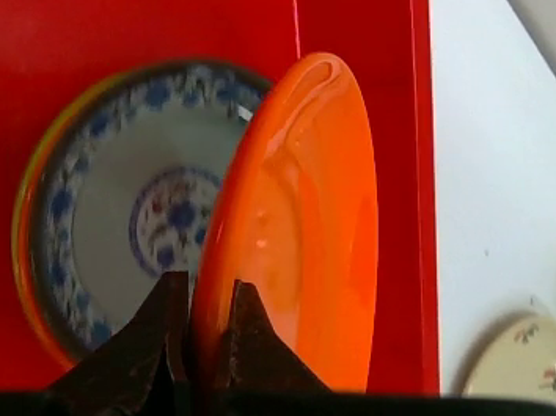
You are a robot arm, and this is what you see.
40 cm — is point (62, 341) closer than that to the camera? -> Yep.
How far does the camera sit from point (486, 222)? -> 46.6 cm.
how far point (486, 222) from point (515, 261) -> 5.5 cm.
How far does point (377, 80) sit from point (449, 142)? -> 14.5 cm.
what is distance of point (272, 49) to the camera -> 32.5 cm.
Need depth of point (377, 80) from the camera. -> 30.3 cm.
